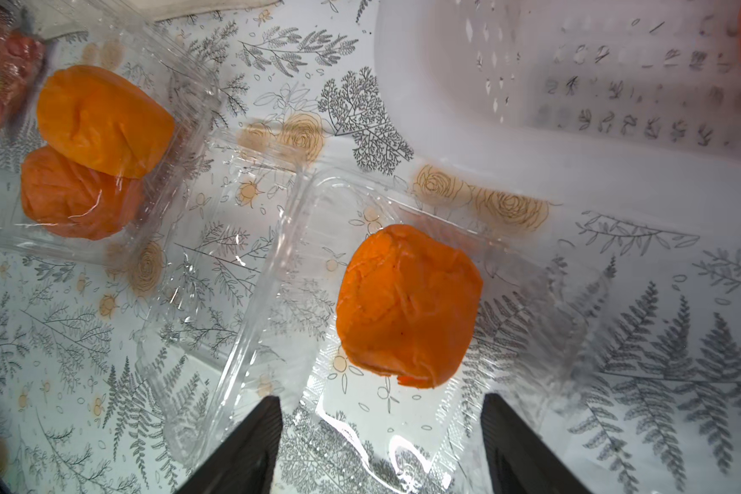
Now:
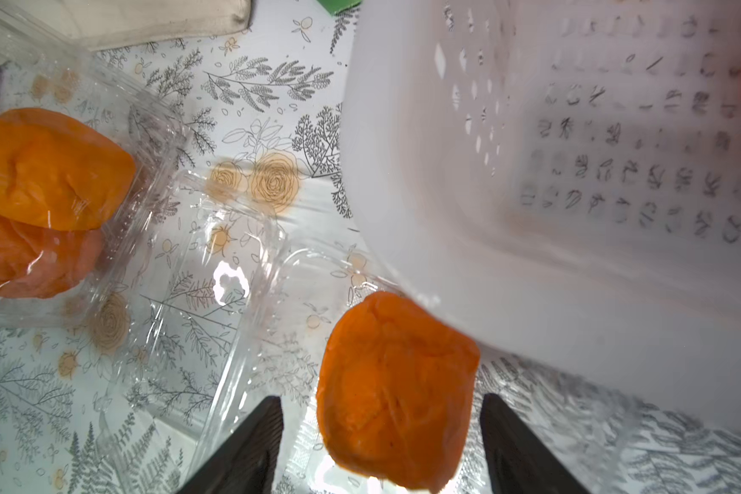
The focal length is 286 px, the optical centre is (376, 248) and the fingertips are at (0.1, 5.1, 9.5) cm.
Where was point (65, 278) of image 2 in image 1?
[112, 221]
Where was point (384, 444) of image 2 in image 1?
[395, 333]
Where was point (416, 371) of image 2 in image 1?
[426, 278]
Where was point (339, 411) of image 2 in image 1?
[357, 310]
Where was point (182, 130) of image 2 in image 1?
[218, 94]
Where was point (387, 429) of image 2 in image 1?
[399, 319]
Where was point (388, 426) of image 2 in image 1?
[400, 317]
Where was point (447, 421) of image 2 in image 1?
[451, 321]
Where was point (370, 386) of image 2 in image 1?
[385, 287]
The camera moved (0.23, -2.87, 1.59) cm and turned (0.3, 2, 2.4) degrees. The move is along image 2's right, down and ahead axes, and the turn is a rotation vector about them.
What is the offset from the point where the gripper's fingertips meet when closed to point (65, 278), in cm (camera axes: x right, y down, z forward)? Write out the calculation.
In image 1: (112, 221)
Lens distortion: small, but non-square pixels can throw off triangulation
Depth ~ 19.9 cm
Right of the camera ~ -21.8 cm
Down from the camera ~ 2.0 cm
From the fingertips = (right, down, depth) - fingertips = (-21.8, 2.0, 19.9) - (0.1, 5.1, 9.5) = (-21.9, -3.1, 10.4) cm
Between the fingers? no
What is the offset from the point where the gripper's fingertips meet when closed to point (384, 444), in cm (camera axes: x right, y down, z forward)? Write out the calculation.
In image 1: (395, 333)
Lens distortion: small
With the camera's turn undone = (395, 333) rotated by (-0.3, -2, -2.4) degrees = (389, 334)
Parallax in y = 334 - 444 = -110 px
Pixels from centre = 334 - 248 = 86 px
Depth = (focal length * move down - pixels from centre * move ahead) / parallax = (286 * (-2.87) - 86 * 1.59) / (-110) = (-820.82 - 136.74) / (-110) = -957.56 / (-110) = 8.7 cm
Right of the camera ~ 0.2 cm
Down from the camera ~ 5.6 cm
From the fingertips = (right, down, depth) - fingertips = (0.2, 5.6, 8.7) - (0.1, 5.1, 9.5) = (0.1, 0.5, -0.8) cm
Between the fingers? yes
